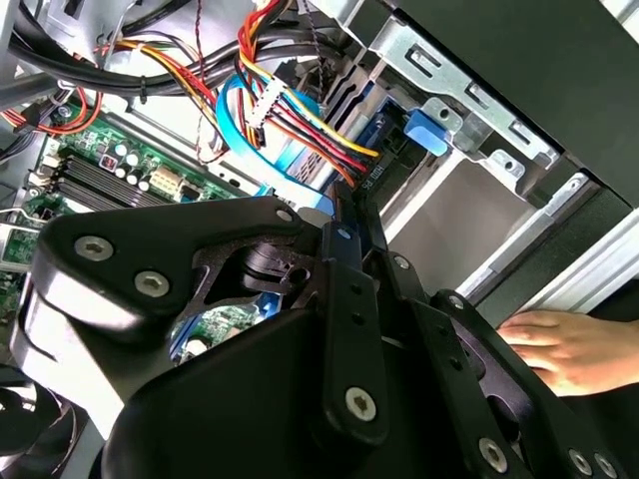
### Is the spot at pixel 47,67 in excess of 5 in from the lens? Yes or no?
Yes.

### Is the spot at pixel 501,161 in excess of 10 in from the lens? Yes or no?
No.

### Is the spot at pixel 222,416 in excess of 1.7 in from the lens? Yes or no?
Yes.

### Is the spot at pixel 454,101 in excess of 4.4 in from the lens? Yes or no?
Yes.

